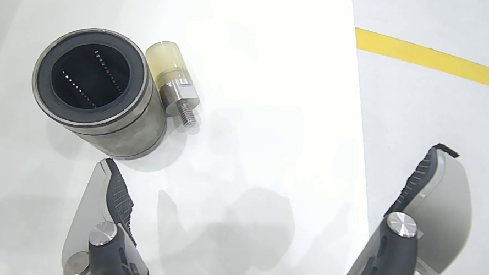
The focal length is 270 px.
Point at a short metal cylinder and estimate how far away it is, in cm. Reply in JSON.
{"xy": [93, 81], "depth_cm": 14.7}
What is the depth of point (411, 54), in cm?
111.0
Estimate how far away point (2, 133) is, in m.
0.172
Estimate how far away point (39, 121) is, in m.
0.178
